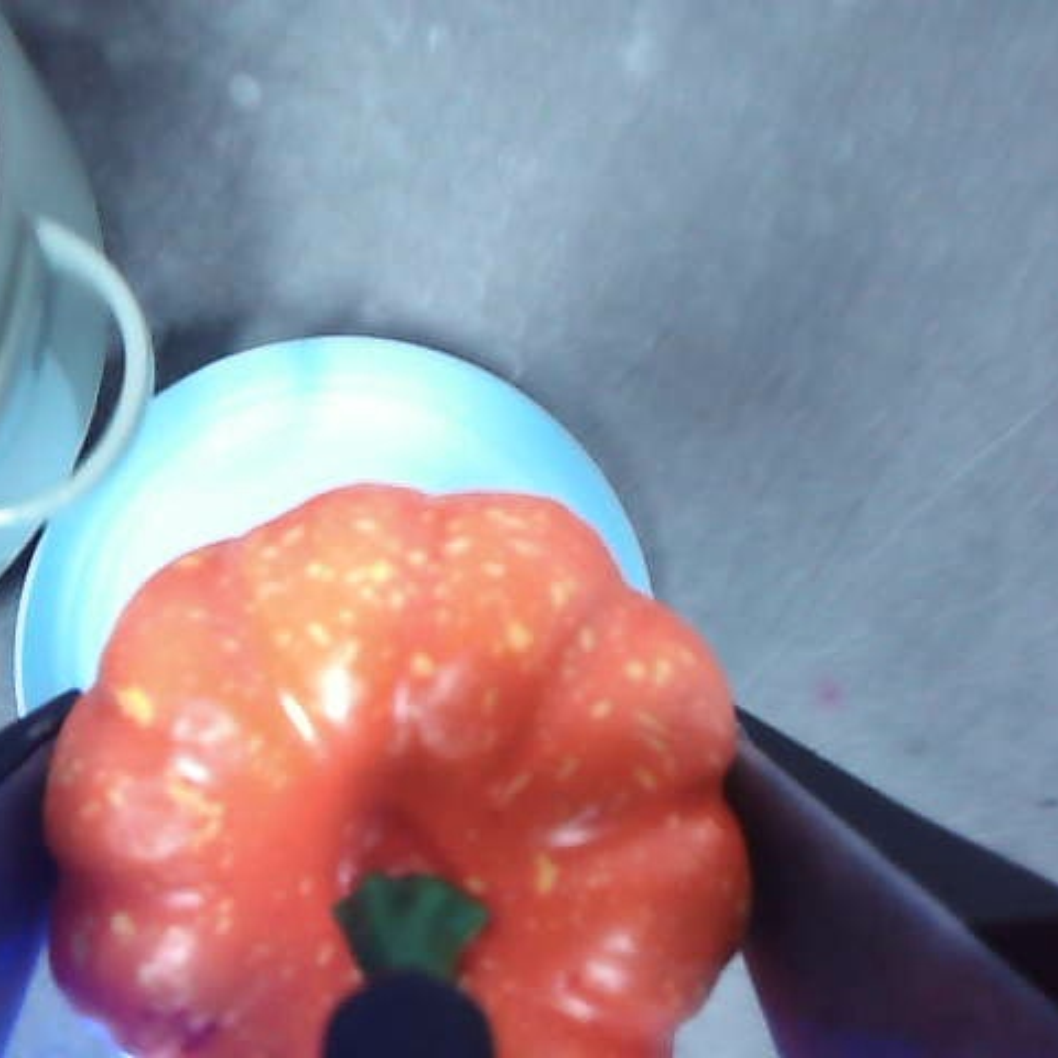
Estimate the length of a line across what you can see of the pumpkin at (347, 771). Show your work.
Physical span: about 6.9 cm
Opposite edges: (51, 771), (726, 771)
Span in pixels = 726 - 51 = 675 px
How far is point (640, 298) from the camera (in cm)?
35.9
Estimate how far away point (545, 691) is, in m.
0.097
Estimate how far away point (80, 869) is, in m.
0.095
